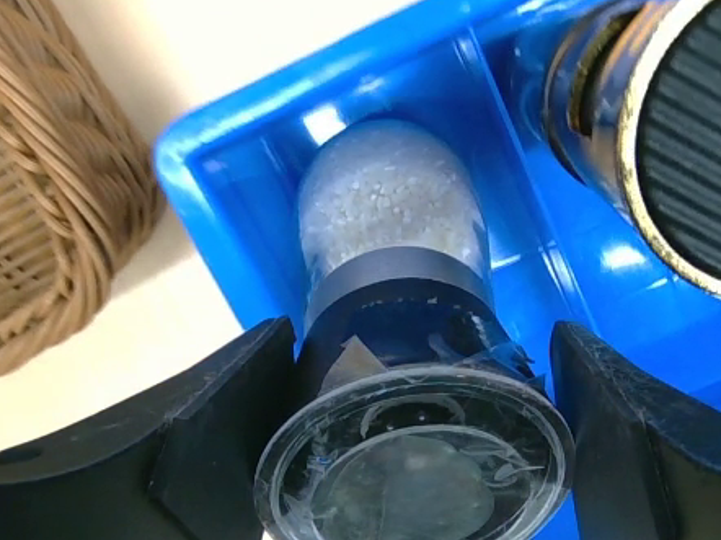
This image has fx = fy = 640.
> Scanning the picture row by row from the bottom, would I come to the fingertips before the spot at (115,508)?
No.
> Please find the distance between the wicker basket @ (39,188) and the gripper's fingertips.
About 12.4 centimeters.
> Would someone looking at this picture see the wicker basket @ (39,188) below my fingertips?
No.
